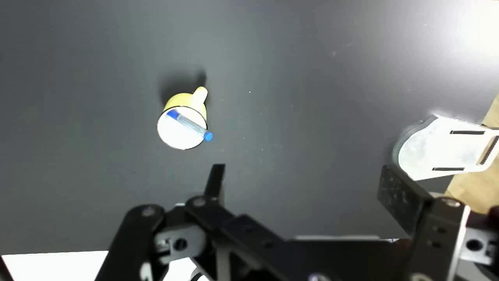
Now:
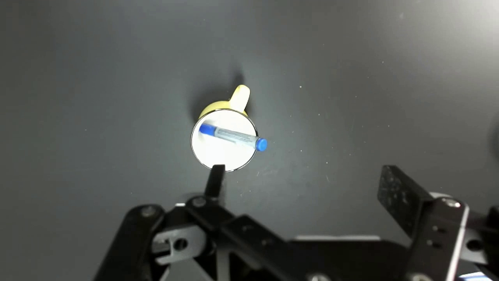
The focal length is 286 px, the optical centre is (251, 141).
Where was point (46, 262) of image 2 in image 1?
[33, 192]
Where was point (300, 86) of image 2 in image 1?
[249, 90]
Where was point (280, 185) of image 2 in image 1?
[225, 160]
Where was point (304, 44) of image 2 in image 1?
[256, 60]
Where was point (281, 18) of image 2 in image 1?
[241, 37]
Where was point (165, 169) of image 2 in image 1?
[136, 136]
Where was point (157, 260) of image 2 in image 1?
on the gripper
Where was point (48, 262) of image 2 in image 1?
[34, 192]
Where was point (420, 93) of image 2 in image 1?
[339, 108]
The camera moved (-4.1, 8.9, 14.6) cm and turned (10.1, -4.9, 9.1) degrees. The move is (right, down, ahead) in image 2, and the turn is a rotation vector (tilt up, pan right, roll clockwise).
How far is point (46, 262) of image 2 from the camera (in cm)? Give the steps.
Same point in image 1: (33, 192)
Lens distortion: small
With the camera's turn undone = (33, 192) rotated by (-10.1, 4.9, -9.1) degrees = (73, 274)
Disparity in x = 73 - 46 = 27 px
Pixels from centre = 73 - 251 = -178 px
Depth = (focal length * move right - pixels from centre * move ahead) / disparity = (286 * (-4.1) - (-178) * 14.6) / 27 = (-1172.6 - (-2598.8)) / 27 = 1426.2 / 27 = 52.8 cm
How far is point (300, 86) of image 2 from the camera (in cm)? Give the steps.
Same point in image 1: (249, 90)
Lens distortion: small
With the camera's turn undone = (249, 90) rotated by (-10.1, 4.9, -9.1) degrees = (269, 140)
Disparity in y = 140 - 86 = 54 px
Pixels from centre = 140 - 141 = -1 px
Depth = (focal length * move down - pixels from centre * move ahead) / disparity = (286 * 8.9 - (-1) * 14.6) / 54 = (2545.4 - (-14.6)) / 54 = 2560 / 54 = 47.4 cm
